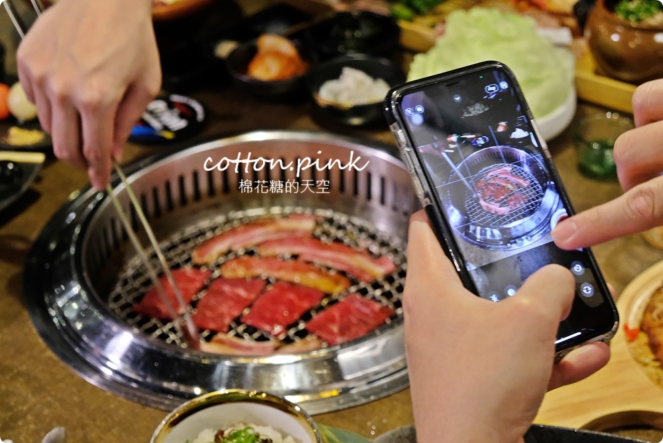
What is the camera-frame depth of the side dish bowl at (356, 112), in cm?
119.9
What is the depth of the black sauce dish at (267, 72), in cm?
124.1
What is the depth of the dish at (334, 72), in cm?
119.9
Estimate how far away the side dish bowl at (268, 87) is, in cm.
124.1
